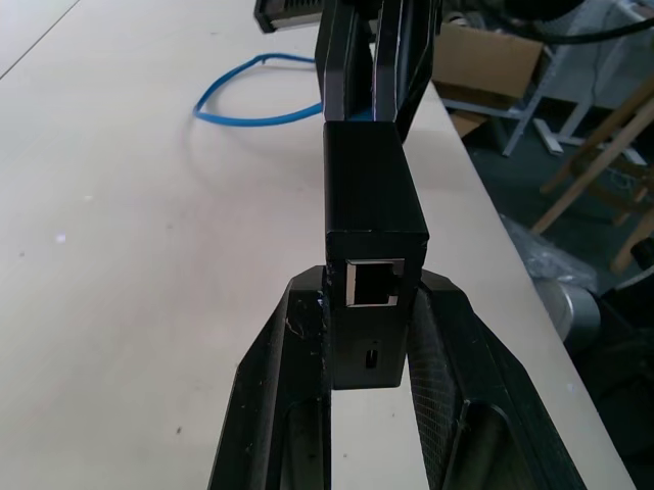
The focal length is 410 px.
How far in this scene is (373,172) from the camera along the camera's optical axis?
92mm

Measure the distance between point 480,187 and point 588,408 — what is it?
16.2 cm

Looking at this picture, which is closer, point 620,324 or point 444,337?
point 444,337

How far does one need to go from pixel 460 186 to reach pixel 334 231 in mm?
240

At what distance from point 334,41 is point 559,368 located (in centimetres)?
19.4

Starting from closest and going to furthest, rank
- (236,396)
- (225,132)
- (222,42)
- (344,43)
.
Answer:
1. (236,396)
2. (344,43)
3. (225,132)
4. (222,42)

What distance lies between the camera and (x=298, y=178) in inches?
10.88

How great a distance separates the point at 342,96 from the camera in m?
0.113

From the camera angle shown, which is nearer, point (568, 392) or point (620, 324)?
point (568, 392)

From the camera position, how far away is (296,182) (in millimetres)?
274

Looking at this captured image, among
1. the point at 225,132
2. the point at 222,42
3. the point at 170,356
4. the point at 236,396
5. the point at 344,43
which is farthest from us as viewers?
the point at 222,42

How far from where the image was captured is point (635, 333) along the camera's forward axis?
0.327 m

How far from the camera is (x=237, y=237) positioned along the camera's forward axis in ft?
0.776

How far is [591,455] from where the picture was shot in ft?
0.592

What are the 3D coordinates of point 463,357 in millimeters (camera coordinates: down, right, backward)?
(18, 22, -65)

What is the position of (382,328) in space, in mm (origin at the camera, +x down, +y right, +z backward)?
(19, 13, -92)

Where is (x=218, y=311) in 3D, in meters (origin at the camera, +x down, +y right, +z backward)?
(0.033, -0.055, -0.203)

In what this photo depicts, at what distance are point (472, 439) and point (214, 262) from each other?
18.3 cm

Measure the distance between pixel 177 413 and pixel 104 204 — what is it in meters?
0.141

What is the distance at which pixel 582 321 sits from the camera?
35.7 centimetres

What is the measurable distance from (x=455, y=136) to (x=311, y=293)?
0.297 metres

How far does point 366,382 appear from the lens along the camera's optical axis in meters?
0.104

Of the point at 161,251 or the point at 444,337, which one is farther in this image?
the point at 161,251
